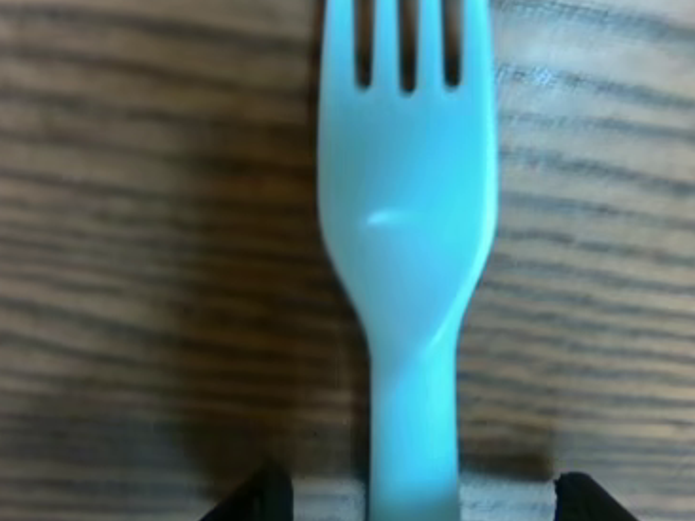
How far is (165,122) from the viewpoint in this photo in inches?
3.61

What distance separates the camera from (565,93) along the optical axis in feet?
0.288

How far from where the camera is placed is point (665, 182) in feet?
0.293

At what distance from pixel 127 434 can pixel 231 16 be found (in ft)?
0.214

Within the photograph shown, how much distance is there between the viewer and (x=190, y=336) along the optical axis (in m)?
0.097

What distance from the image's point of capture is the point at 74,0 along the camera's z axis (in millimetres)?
89

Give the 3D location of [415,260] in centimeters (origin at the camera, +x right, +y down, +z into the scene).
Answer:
(1.0, 0.0, 8.5)

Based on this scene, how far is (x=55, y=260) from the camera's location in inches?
3.79

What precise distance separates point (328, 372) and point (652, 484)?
0.059 meters

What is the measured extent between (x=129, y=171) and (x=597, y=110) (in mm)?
69

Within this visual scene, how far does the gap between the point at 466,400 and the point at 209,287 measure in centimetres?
4.4

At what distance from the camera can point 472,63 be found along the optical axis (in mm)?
83

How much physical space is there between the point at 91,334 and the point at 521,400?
67mm

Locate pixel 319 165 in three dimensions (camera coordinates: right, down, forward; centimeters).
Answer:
(-0.4, -1.3, 8.7)

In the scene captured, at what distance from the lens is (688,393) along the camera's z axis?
0.312 ft

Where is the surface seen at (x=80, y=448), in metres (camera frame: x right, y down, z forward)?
(-0.041, 0.030, 0.102)

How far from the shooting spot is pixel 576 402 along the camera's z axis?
96 millimetres
